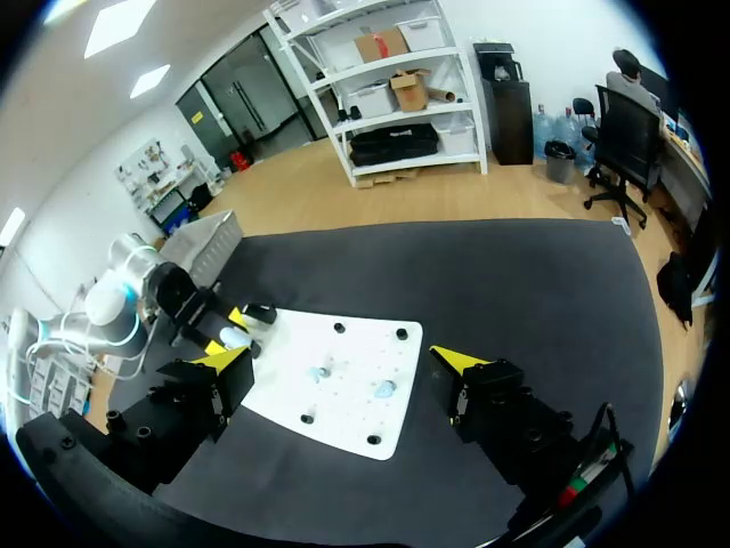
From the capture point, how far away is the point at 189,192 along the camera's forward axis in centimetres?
396.9

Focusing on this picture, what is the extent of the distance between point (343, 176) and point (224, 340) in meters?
2.266

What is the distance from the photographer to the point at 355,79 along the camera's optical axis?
1.600 m

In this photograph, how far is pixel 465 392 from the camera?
2.62 inches

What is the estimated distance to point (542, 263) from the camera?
0.248 meters

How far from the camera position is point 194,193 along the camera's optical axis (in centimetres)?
383.2

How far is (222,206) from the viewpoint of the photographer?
3.346 meters

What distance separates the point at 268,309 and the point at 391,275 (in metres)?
0.185

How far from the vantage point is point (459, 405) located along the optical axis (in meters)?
0.069

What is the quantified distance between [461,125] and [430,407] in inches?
74.02

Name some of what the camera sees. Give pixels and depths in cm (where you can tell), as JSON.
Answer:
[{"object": "box", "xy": [207, 240]}, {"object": "board", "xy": [343, 428], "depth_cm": 21.6}, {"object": "case", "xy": [236, 338], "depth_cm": 29.4}]

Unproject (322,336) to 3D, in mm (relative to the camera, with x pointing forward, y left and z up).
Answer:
(306, 36, -91)

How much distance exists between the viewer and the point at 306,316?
0.338 metres

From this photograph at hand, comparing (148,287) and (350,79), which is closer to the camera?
(148,287)

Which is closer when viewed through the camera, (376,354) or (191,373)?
(191,373)

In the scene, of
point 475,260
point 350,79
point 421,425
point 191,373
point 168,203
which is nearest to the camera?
point 191,373

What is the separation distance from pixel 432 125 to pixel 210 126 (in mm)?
4378

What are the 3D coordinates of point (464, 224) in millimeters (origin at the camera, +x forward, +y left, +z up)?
(347, -181, 67)
